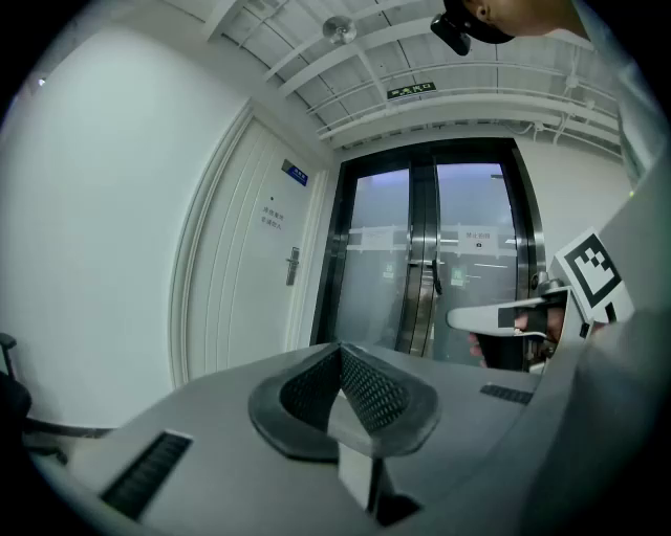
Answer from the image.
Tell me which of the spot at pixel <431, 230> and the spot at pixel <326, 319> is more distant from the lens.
The spot at pixel <326, 319>.

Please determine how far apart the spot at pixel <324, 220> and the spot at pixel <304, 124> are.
0.98 metres.

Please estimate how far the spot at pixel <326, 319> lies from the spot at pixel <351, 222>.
1.07 metres.

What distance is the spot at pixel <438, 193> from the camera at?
1.18 metres.

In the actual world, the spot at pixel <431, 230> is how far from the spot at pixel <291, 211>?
1.17 metres.

